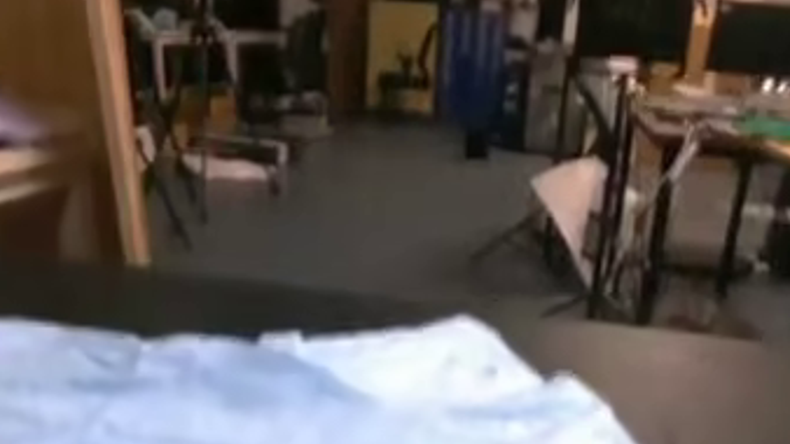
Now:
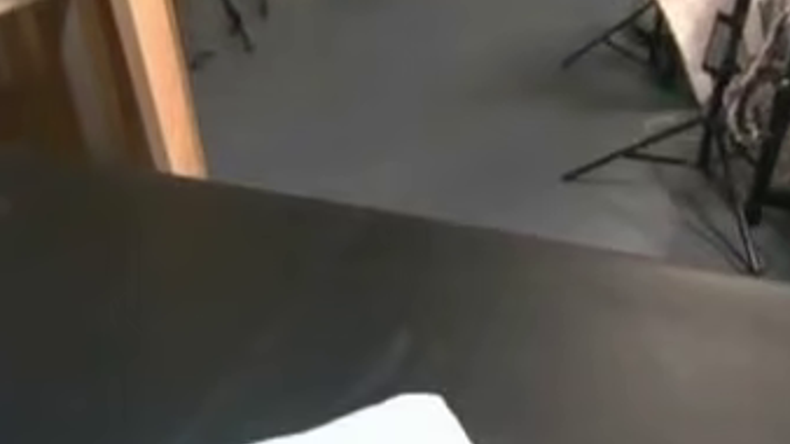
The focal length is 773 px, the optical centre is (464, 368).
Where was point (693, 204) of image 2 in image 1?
hidden
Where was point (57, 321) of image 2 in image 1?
[137, 332]
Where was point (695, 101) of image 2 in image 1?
[581, 282]
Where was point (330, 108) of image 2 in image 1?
hidden
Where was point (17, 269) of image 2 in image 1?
[105, 311]
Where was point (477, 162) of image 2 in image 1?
hidden
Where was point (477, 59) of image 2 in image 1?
[395, 255]
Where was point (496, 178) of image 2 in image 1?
hidden
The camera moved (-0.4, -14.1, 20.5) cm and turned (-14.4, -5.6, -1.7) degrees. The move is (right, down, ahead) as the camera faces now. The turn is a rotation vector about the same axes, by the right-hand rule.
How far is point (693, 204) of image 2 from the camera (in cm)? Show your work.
In image 1: hidden, so can't triangulate
Estimated depth ≈ 209.6 cm
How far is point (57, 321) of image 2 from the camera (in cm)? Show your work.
In image 1: (137, 332)
Lens distortion: small
Without the rotation = (137, 332) rotated by (14.4, 5.6, 1.7) degrees = (215, 127)
Disparity in y = 127 - 321 = -194 px
Pixels from centre = 127 - 368 = -241 px
Depth = (focal length · move down - pixels from centre · move ahead) / disparity = (773 · (-14.1) - (-241) · 20.5) / (-194) = (-10899.3 - (-4940.5)) / (-194) = -5958.8 / (-194) = 30.7 cm
